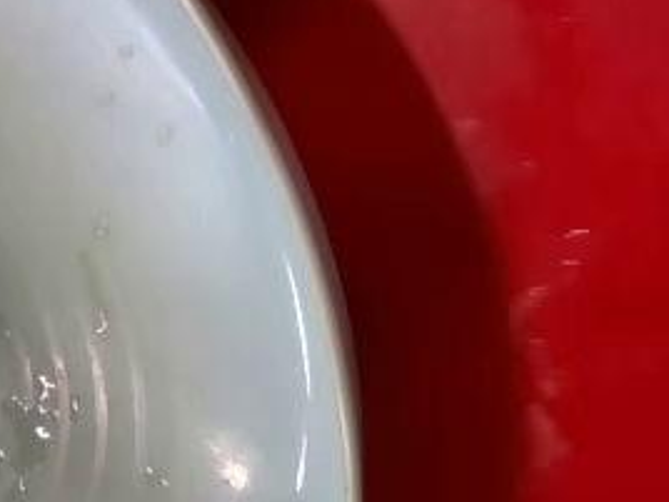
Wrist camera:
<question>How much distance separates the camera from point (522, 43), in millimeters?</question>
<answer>89 millimeters</answer>
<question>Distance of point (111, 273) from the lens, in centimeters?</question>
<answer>11.5 centimeters</answer>
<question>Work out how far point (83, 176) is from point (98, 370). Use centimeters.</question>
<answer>2.9 centimeters</answer>
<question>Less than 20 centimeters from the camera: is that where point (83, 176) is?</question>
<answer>yes</answer>
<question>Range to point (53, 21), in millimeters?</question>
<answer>110 millimeters</answer>
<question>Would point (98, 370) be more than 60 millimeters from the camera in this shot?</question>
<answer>yes</answer>
